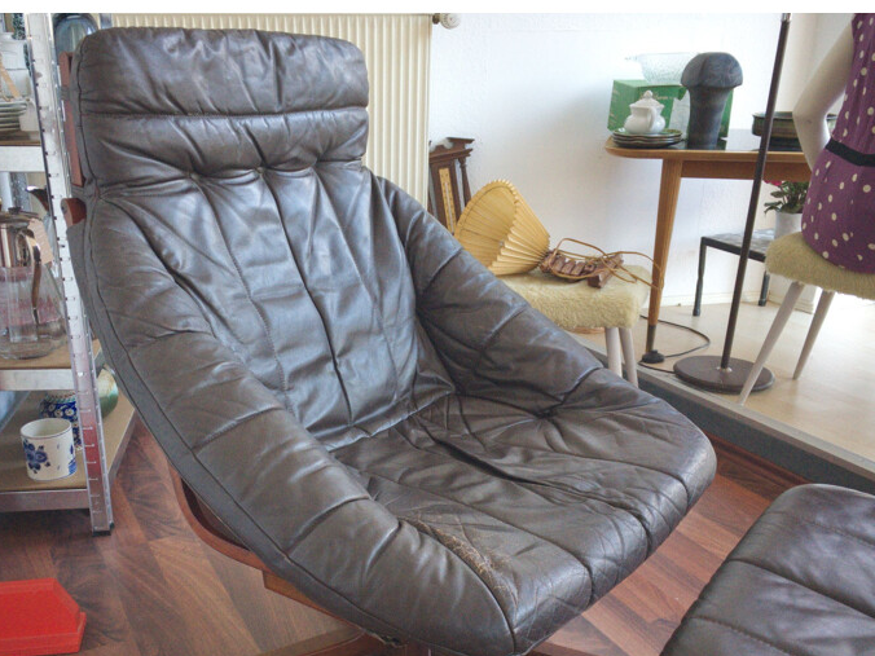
**I need to know which of the green cardboard box and the point at (379, 309) is farther from the camera.**
the green cardboard box

**The glass jug with lid: less than 1 m from camera?**
no

**Out of the point at (536, 144) and the armchair headrest cushion seen at (215, 102), which is closer in?**
the armchair headrest cushion seen at (215, 102)

**Which of the armchair seat cushion seen at (533, 498) or the point at (532, 342) is the shorter distance from the camera?**
the armchair seat cushion seen at (533, 498)

**How far does the camera sit from the point at (664, 492)?**
~1.83 m

**Report the point-to-point distance between the armchair seat cushion seen at (533, 498) and the glass jug with lid seen at (17, 287).**
~1.05 m

**How far are the point at (379, 309) and the green cardboard box seen at (664, 96) from each other?**
~1.35 m

